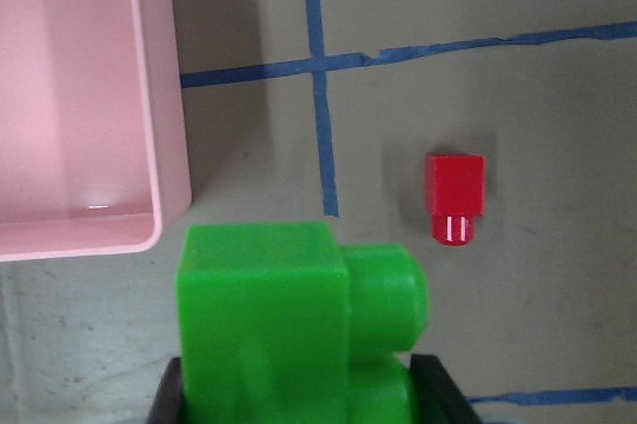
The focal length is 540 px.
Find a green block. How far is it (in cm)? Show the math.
Location: (296, 320)
Opposite edges: (183, 345), (411, 345)
Size in pixels = 411 - 183 = 228 px
Physical size ≈ 5.4 cm
Distance = focal length × physical size / size in pixels = 540 × 5.4 / 228 = 12.8 cm
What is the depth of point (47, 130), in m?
0.40
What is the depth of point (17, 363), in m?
0.41
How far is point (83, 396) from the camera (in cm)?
41.0
